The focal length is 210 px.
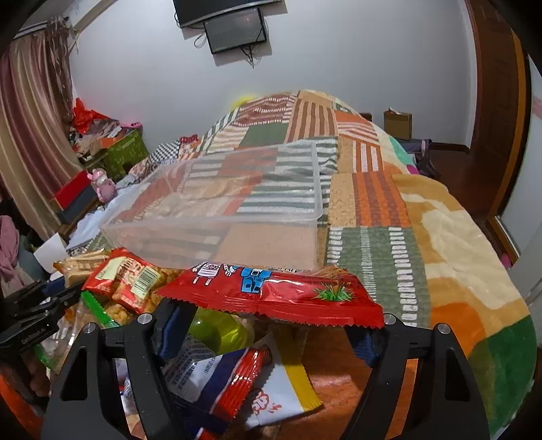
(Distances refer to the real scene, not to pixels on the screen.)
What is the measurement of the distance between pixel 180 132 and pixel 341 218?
1.741m

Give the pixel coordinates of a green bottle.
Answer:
[220,332]

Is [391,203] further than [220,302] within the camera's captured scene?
Yes

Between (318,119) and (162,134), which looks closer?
(318,119)

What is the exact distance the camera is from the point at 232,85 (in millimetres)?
1290

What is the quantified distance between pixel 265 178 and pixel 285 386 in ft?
1.038

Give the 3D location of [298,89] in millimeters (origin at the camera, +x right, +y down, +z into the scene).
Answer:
(249, -988, 1282)

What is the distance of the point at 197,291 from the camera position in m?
0.082

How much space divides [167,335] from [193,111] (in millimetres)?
1750

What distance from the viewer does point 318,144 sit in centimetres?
39.7

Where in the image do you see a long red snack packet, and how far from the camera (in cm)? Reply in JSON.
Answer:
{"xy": [271, 294], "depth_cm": 8.0}

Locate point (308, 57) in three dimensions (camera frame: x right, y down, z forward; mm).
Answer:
(308, -1176, 1095)

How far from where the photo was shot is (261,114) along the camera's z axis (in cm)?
54.9

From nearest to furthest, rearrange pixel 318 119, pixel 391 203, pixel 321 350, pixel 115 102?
pixel 321 350 → pixel 391 203 → pixel 318 119 → pixel 115 102

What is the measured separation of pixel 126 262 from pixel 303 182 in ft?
0.890

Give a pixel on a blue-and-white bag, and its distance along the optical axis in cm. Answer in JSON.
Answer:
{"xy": [210, 376], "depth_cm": 7.8}

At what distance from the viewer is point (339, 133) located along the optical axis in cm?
41.1

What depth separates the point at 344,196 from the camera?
26.7 cm

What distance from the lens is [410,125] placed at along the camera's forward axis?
1.035m

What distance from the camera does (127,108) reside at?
136.4 cm
